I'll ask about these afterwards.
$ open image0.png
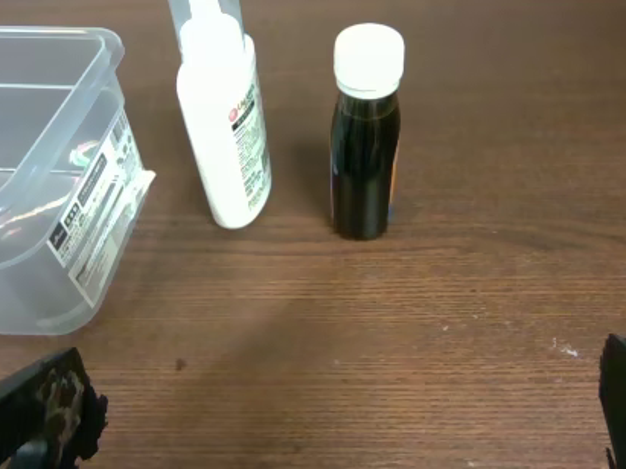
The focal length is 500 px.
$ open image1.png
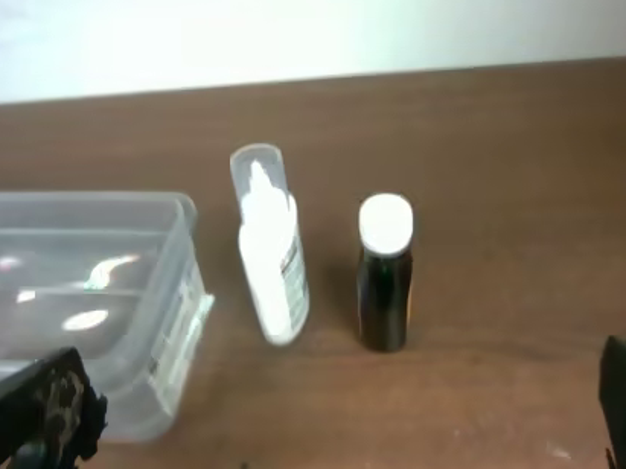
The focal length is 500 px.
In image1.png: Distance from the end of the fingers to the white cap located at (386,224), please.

18.5 cm

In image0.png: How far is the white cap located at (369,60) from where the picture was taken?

20.9 cm

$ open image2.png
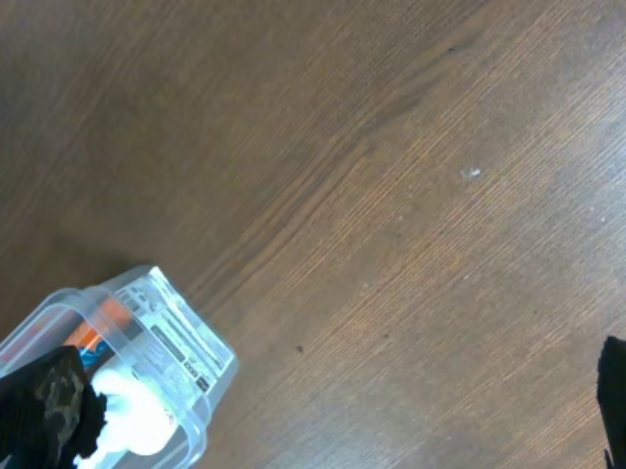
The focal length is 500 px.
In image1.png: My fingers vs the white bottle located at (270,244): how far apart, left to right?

left: 3.2 cm

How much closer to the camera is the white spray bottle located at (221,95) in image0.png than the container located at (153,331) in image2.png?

11.5 cm

